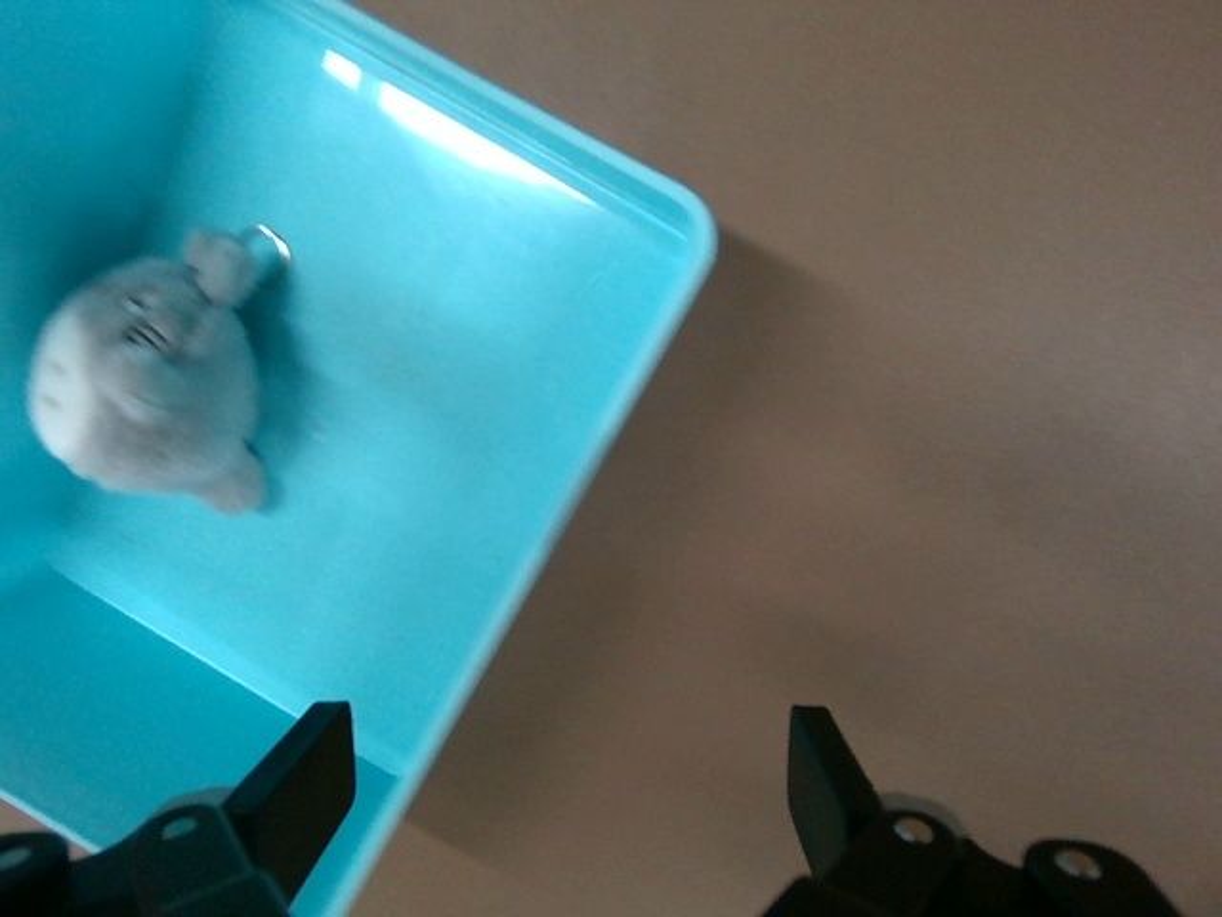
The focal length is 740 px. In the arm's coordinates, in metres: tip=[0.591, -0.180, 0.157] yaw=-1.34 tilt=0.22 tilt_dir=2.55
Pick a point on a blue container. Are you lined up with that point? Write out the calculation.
Blue container: pixel (480, 383)
Going straight down, the gripper lands at: (653, 523)
Gap right in the picture ≈ -0.074 m
Gap up in the picture ≈ 0.061 m
Picture right, in the arm's axes = (cos(yaw), sin(yaw)) = (cos(-1.34), sin(-1.34)) = (0.229, -0.973)
Picture up, in the arm's axes = (-sin(yaw), cos(yaw)) = (0.973, 0.229)
Move = gap right × picture right + gap up × picture up = -0.074 × (0.229, -0.973) + 0.061 × (0.973, 0.229) = (0.042, 0.086) m
New position = tip + move = (0.591, -0.180) + (0.042, 0.086) = (0.633, -0.094) m
Distance to move = √(0.042² + 0.086²) = 0.096 m
Lined up (within 0.02 m)? 0.096 ≥ 0.02, so no
